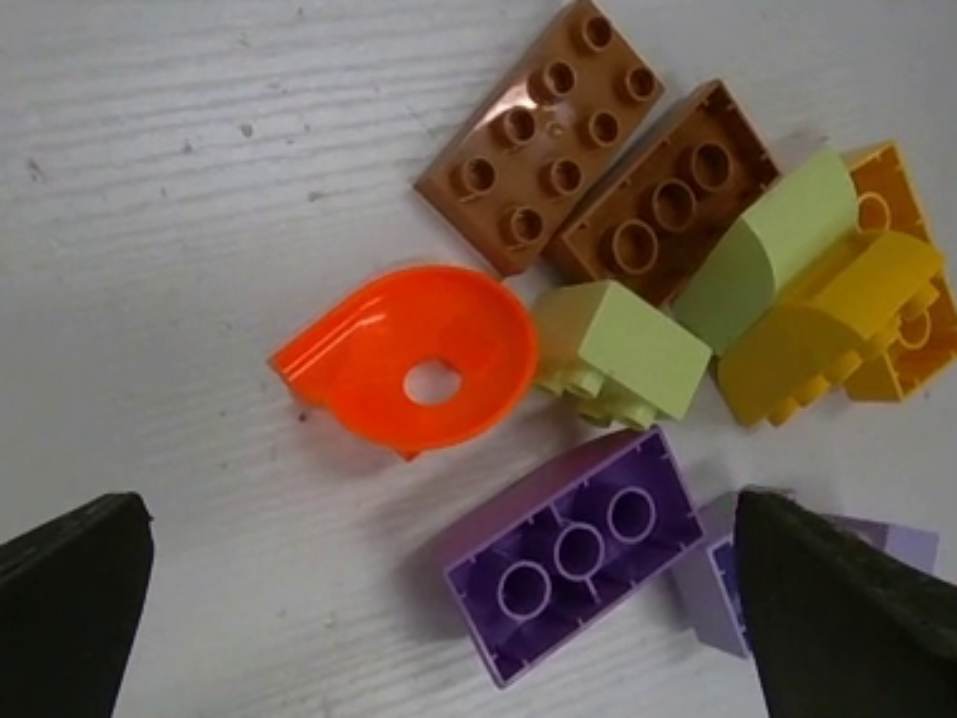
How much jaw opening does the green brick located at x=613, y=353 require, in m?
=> Approximately 0.027 metres.
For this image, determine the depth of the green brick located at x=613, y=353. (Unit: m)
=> Looks like 0.215 metres.
